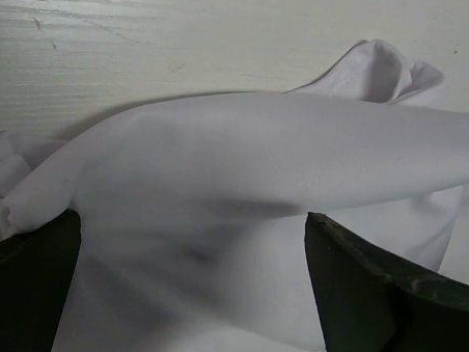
the white cloth @ (189, 324) fingertip range ... 6.9 cm.
